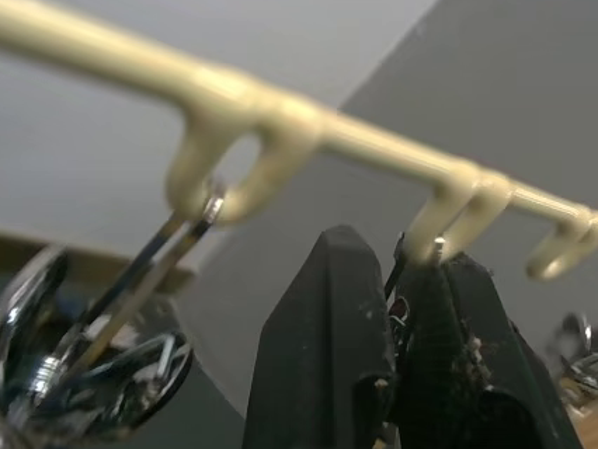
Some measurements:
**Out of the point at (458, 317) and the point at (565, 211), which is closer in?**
The point at (458, 317).

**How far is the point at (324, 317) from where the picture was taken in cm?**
Approximately 7.3 centimeters.

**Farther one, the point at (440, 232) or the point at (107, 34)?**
The point at (440, 232).

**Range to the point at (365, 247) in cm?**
Approximately 8.6 centimeters.

